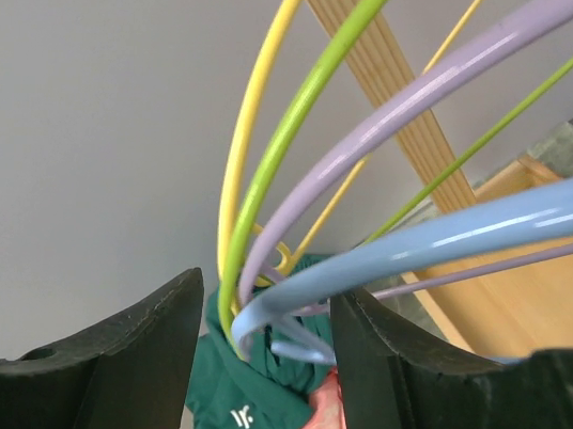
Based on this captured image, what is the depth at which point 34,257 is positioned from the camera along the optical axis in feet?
1.767

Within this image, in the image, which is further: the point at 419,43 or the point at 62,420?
the point at 419,43

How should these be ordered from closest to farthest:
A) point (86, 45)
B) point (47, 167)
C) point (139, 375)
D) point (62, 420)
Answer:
point (62, 420) < point (139, 375) < point (86, 45) < point (47, 167)

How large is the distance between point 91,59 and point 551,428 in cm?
46.4

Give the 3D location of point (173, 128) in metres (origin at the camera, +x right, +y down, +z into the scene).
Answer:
(-0.129, -0.098, 0.482)

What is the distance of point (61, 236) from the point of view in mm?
530

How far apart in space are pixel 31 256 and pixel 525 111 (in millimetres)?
700

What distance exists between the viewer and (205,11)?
0.413 metres

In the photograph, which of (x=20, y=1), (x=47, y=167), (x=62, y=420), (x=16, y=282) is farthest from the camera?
(x=16, y=282)

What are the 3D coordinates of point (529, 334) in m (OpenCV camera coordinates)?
(0.292, 0.144, 0.500)

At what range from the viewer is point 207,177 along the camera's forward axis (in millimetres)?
536

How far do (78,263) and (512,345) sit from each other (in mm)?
568

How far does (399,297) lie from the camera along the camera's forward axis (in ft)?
2.069

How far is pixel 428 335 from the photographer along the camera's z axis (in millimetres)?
87

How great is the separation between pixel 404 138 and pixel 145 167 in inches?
11.79

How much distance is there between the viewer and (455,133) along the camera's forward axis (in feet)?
1.944

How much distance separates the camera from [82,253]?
556 mm

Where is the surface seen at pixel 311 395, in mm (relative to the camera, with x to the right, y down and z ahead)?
(33, 238, 543)

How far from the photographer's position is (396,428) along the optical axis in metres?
0.062

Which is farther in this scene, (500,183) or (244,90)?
(500,183)

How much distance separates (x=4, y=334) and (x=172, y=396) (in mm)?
646

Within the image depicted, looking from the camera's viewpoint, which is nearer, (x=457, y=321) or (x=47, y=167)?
(x=47, y=167)

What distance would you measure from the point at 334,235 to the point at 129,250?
31.3cm
